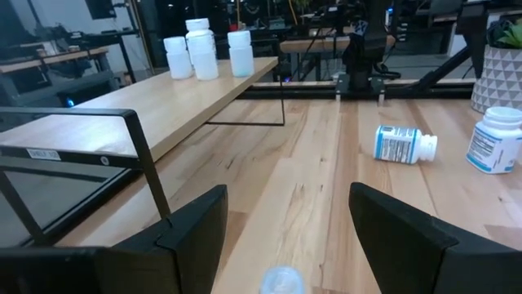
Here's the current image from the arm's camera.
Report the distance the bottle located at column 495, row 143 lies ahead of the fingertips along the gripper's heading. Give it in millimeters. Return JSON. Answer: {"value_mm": 235}
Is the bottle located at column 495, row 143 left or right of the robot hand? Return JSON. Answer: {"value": "right"}
